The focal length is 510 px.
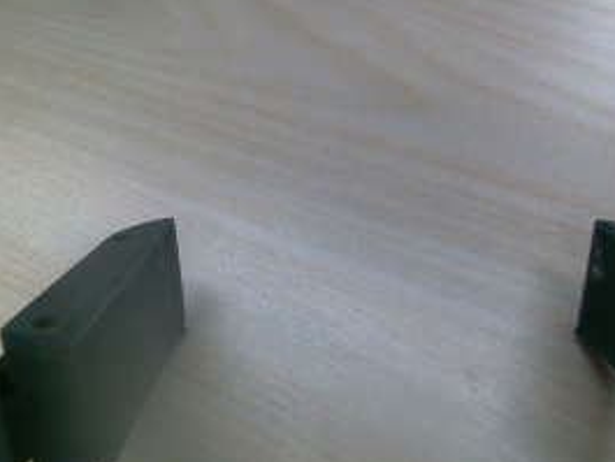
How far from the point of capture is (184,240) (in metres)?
0.131

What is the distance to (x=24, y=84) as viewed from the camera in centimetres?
15.3

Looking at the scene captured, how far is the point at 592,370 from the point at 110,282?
103mm

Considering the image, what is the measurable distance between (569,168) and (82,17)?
0.157 m

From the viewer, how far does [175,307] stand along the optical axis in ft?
0.336

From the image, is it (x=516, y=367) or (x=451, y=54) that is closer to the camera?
(x=516, y=367)

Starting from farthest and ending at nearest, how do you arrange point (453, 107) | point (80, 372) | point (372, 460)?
point (453, 107) → point (372, 460) → point (80, 372)

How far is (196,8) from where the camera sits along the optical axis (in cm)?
16.7

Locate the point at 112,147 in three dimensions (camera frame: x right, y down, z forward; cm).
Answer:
(-5.4, -2.3, 14.3)

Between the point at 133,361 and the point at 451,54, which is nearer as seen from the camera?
the point at 133,361

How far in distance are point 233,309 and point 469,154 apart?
0.077 meters

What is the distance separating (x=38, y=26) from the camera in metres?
0.164

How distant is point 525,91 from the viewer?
14.8 centimetres

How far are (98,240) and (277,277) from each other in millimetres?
46

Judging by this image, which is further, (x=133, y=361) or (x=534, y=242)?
(x=534, y=242)

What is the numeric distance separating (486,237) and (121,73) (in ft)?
0.382

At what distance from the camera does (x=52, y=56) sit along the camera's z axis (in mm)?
158

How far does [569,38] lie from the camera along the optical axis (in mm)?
157

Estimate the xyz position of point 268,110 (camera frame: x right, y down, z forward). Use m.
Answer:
(-0.011, -0.036, 0.150)

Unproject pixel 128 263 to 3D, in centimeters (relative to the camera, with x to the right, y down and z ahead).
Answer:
(-2.7, 0.5, 7.9)

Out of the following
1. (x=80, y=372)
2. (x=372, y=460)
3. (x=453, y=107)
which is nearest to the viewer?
(x=80, y=372)

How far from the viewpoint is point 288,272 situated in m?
0.127
